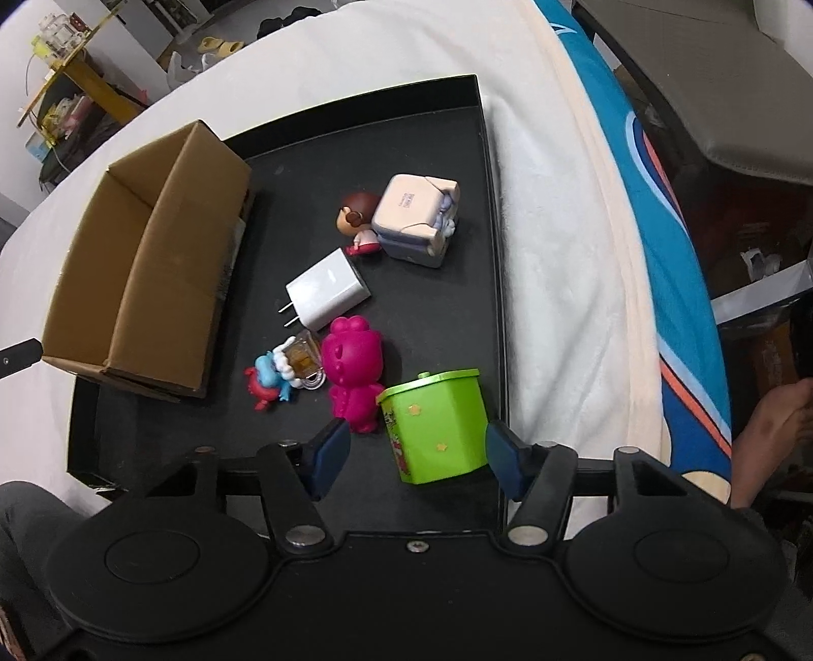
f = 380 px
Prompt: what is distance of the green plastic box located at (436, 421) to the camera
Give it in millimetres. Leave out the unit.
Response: 179

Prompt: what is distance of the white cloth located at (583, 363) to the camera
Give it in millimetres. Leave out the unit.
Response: 193

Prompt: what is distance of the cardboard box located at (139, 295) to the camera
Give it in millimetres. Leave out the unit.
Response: 194

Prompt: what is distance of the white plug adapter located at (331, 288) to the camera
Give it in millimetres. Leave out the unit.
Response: 243

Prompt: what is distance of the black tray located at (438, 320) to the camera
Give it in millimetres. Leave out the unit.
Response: 241

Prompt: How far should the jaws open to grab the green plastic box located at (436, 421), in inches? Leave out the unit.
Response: 2.0

